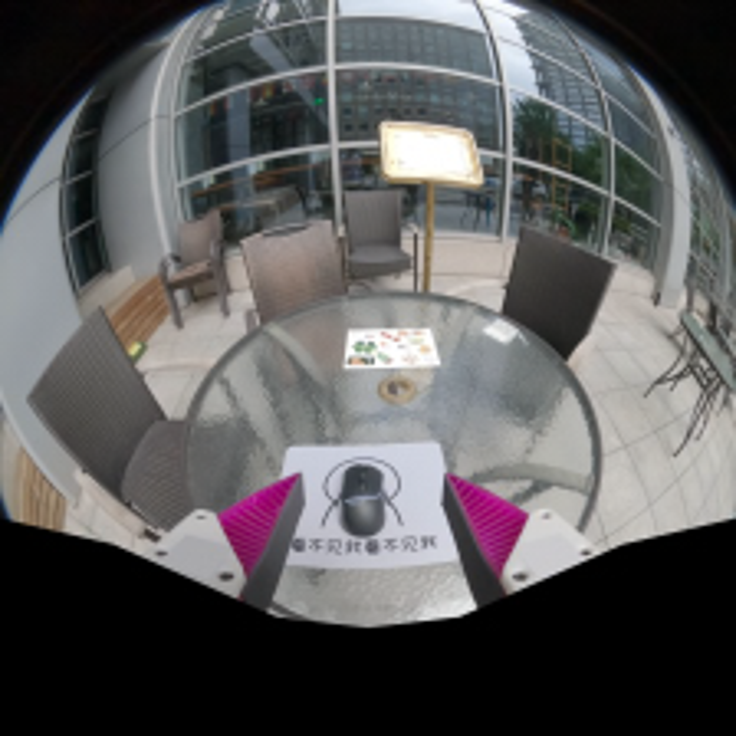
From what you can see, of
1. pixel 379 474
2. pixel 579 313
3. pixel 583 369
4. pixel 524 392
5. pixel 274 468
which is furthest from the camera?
pixel 583 369

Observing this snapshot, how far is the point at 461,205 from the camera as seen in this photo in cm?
273.5

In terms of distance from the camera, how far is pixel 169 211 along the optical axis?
2.168m

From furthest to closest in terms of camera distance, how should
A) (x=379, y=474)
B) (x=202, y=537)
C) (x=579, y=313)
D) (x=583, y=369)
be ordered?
(x=583, y=369), (x=579, y=313), (x=379, y=474), (x=202, y=537)

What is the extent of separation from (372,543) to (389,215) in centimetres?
265.1

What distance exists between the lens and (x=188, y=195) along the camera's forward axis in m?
2.368

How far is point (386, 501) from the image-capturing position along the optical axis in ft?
1.310

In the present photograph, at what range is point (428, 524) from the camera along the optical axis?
36.6 centimetres

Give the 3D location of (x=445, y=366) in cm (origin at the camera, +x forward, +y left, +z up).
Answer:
(63.3, -17.2, 0.2)

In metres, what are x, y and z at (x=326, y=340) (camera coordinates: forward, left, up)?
(0.733, 0.107, 0.069)

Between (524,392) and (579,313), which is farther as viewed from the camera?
(579,313)

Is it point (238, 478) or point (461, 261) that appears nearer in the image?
point (238, 478)

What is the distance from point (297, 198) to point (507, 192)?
7.466 feet

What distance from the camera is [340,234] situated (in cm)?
217.3

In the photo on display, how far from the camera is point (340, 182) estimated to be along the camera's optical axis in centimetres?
234.4

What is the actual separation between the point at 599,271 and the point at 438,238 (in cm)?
213.3

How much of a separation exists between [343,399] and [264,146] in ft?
11.628

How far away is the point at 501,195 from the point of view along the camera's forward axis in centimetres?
248.1

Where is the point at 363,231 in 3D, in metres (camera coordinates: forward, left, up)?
(2.418, 0.051, 1.232)

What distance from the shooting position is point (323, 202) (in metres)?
2.745

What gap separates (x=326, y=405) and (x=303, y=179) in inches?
117.59

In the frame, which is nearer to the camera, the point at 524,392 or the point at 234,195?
the point at 524,392

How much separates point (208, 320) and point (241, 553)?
2.908 meters
